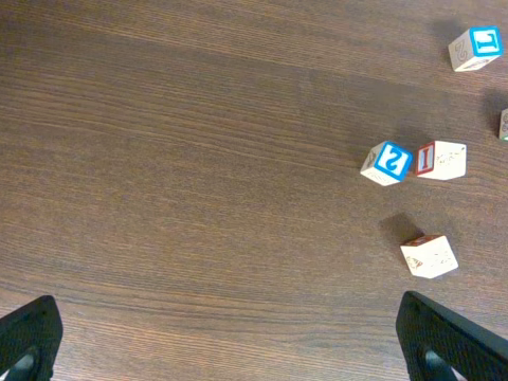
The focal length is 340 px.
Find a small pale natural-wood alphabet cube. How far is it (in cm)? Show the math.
Location: (427, 252)
Edges: (408, 265), (449, 248)
Span in pixels = sqrt((449 - 408)^2 + (265 - 248)^2) = 44 px
Real span: about 3.9 cm
Depth = focal length * real span / span in pixels = 340 * 3.9 / 44 = 30.1 cm
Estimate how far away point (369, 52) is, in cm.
36.4
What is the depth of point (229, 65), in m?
0.35
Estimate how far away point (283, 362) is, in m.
0.32
